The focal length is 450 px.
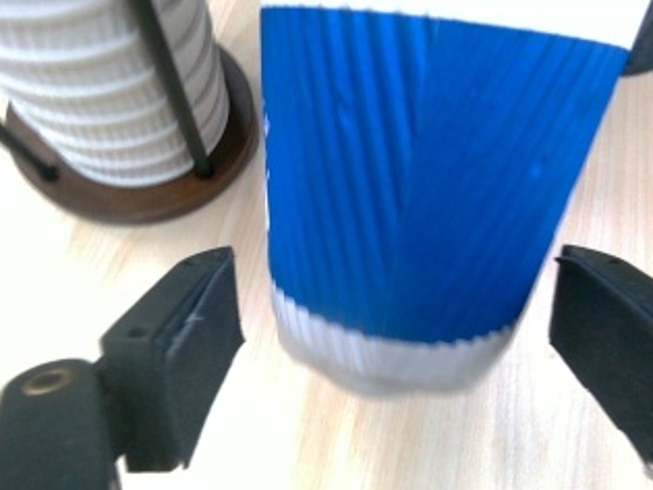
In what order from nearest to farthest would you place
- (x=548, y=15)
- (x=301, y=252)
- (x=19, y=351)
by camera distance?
(x=548, y=15) < (x=301, y=252) < (x=19, y=351)

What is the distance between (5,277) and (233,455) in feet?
0.39

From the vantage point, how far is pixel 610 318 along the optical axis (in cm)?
6.7

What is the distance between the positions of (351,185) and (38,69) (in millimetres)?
111

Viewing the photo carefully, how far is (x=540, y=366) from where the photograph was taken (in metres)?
0.20

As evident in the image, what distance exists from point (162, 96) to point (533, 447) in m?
0.20

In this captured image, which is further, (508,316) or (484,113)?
(508,316)

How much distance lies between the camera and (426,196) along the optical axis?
2.66 inches

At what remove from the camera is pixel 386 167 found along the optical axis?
66 millimetres

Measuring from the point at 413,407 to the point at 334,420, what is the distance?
34 millimetres

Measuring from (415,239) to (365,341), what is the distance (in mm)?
24

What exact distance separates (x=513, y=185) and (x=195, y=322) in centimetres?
5.6

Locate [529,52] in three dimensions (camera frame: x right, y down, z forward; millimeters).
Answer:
(29, -27, 62)

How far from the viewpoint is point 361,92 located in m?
0.06

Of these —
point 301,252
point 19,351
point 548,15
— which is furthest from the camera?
point 19,351

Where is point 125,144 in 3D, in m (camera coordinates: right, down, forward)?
(-0.073, -0.037, 0.169)

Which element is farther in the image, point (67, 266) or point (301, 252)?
point (67, 266)

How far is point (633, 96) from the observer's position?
261mm

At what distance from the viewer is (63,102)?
144 millimetres

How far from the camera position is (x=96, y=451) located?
0.167 feet

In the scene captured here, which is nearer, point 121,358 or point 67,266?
point 121,358

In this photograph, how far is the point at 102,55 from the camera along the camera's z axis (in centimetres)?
12.9

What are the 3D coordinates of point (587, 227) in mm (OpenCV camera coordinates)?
(136, -9, 226)
